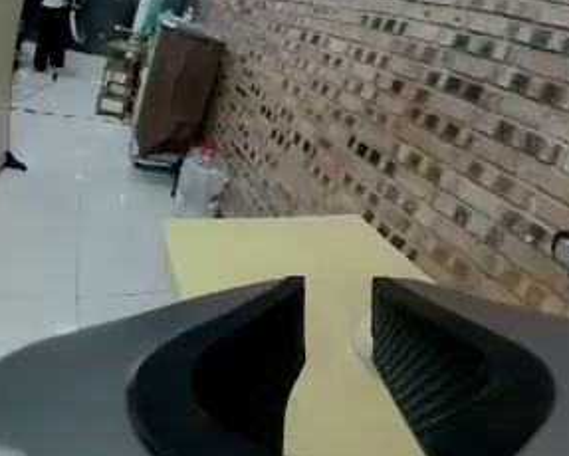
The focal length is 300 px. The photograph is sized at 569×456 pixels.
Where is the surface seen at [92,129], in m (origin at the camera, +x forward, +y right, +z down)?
(2.349, -1.699, -0.746)

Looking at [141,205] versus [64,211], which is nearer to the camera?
[64,211]

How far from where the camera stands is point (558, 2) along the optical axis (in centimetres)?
37.2

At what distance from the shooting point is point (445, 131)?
0.69m

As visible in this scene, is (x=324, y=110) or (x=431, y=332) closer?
(x=431, y=332)

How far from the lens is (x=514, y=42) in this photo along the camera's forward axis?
0.49m

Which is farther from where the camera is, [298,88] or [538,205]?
[298,88]

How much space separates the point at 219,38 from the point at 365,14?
1.21 metres

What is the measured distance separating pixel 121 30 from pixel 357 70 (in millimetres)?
3050

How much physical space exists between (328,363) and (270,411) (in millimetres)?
441

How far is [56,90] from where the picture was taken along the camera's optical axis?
8.725 feet

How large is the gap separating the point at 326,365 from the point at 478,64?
2.484ft

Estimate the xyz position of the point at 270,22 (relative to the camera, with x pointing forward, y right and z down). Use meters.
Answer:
(1.395, -0.112, -1.110)

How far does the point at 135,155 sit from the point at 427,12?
6.430 ft

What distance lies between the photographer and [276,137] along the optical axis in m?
1.37

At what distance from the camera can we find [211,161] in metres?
1.69

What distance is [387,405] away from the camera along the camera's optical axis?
45.1 centimetres

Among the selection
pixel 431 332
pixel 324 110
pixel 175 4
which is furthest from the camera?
pixel 175 4

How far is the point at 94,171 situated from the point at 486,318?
2.35 metres

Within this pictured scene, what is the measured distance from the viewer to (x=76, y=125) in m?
2.30

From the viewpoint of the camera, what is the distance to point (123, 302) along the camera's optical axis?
1309 mm

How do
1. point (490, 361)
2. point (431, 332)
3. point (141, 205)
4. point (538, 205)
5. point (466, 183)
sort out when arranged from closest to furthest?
point (490, 361) → point (431, 332) → point (538, 205) → point (466, 183) → point (141, 205)

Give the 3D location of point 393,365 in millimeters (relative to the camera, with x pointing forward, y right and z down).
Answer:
(100, 35, 49)
